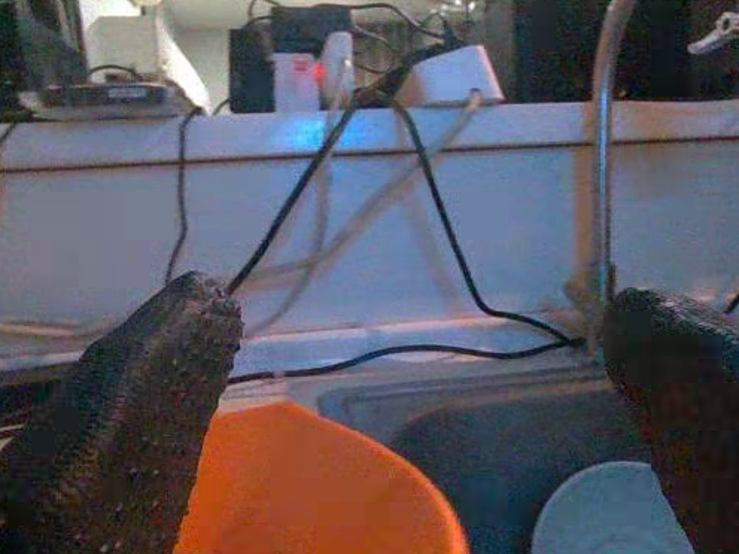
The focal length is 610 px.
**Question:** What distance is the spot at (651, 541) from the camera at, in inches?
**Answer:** 18.8 in.

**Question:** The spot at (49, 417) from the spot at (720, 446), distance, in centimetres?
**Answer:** 7.7 cm.

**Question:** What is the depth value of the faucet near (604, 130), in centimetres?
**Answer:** 51.7 cm.

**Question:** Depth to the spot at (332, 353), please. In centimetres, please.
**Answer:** 56.9 cm.

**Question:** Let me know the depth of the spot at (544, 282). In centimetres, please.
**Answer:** 59.2 cm.

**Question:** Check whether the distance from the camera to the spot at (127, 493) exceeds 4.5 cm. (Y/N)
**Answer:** Y.

